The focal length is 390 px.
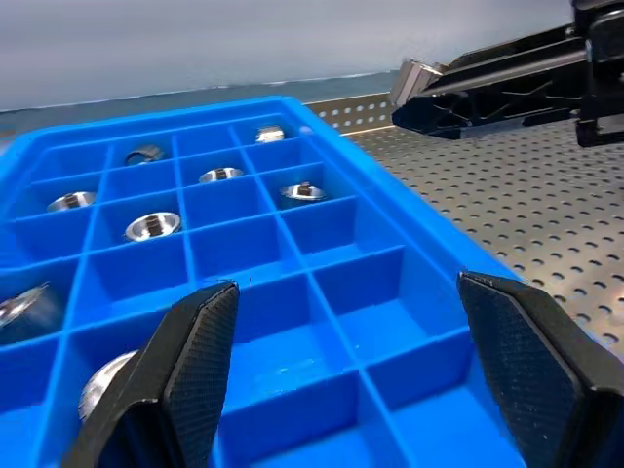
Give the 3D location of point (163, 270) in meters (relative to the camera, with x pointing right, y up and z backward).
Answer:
(-0.082, -0.019, -0.206)

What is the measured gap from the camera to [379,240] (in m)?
0.211

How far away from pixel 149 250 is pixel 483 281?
164 millimetres

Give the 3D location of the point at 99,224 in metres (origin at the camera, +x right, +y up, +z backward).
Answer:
(-0.122, 0.007, -0.217)

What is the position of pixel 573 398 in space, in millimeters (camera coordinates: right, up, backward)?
(41, -26, -61)

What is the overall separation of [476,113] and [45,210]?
10.16 inches

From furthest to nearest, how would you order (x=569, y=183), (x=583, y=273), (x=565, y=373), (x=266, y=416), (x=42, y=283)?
1. (x=569, y=183)
2. (x=583, y=273)
3. (x=42, y=283)
4. (x=266, y=416)
5. (x=565, y=373)

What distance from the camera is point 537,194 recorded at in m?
0.318

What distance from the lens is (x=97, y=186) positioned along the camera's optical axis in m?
0.255

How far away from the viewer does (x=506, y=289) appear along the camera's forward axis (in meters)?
0.085

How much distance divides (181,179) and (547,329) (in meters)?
0.239

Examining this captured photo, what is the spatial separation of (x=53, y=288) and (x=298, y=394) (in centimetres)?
13.7

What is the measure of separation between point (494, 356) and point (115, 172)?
25.1 cm

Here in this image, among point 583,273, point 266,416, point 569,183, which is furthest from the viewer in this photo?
point 569,183

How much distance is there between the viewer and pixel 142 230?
0.222 metres

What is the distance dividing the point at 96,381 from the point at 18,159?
195 millimetres

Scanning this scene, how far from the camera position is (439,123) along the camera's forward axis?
0.168 m

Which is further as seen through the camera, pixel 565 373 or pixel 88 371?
pixel 88 371

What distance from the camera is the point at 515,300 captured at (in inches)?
3.14

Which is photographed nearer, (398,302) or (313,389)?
(313,389)

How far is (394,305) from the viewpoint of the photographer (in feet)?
0.656

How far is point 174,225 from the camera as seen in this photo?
224mm

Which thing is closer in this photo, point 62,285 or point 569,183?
point 62,285
